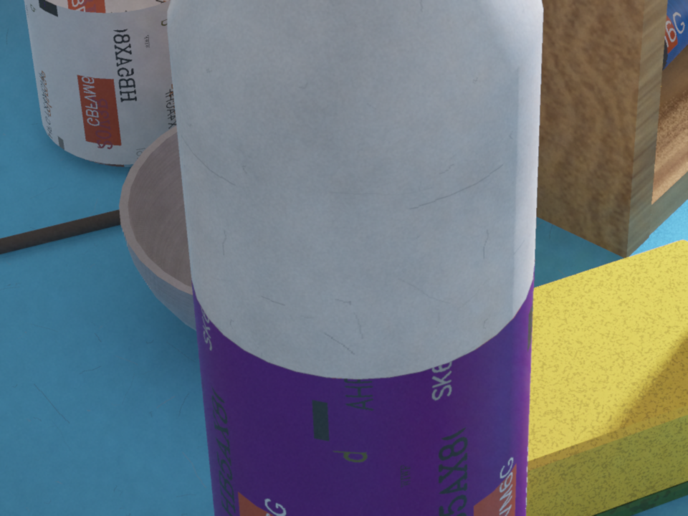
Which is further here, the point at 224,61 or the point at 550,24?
the point at 550,24

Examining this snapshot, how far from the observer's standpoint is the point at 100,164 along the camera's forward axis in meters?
0.86

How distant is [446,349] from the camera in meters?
0.55

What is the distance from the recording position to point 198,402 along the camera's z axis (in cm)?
76.6

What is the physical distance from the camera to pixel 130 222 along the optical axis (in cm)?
77.0

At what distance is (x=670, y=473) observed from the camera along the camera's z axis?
715 millimetres

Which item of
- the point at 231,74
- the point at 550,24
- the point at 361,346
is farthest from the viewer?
the point at 550,24

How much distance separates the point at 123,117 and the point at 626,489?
247 millimetres

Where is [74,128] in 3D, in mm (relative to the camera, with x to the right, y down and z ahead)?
(-101, -48, 849)

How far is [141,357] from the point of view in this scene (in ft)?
2.57

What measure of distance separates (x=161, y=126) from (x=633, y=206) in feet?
0.58

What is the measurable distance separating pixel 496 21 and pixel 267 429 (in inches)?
5.00

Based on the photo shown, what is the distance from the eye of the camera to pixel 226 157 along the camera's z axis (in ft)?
1.71

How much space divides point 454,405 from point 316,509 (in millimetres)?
49

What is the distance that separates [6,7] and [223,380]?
1.339 feet

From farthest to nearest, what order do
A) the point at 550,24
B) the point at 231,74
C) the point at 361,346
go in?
the point at 550,24 → the point at 361,346 → the point at 231,74

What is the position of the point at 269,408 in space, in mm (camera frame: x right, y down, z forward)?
(-19, 37, 566)

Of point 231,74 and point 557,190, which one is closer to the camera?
point 231,74

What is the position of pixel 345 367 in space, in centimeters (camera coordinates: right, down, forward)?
(0.0, 2.6, 54.8)

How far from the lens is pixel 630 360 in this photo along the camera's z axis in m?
0.72

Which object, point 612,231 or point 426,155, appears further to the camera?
point 612,231

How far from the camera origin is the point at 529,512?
0.70 m

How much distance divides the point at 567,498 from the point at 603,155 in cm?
14.5
